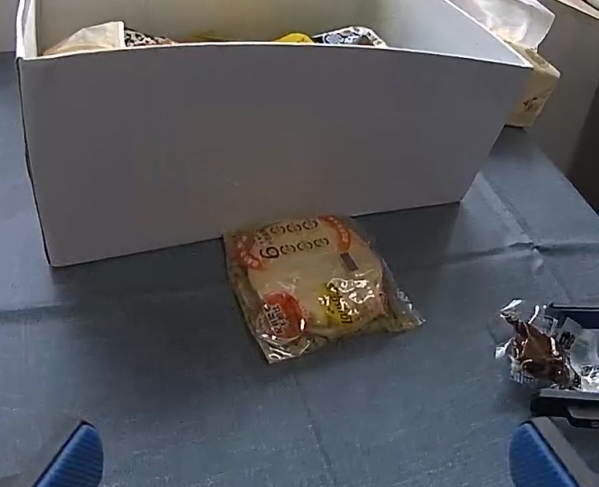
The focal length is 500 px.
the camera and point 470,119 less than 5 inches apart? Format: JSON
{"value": false}
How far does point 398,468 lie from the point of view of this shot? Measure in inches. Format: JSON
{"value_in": 8.2}
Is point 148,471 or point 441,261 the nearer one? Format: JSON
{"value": "point 148,471"}
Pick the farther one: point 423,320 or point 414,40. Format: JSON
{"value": "point 414,40"}
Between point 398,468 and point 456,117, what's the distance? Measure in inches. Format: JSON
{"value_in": 7.9}
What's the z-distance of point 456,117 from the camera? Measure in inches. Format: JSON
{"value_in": 11.1}
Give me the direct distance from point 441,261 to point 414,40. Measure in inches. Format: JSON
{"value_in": 7.4}
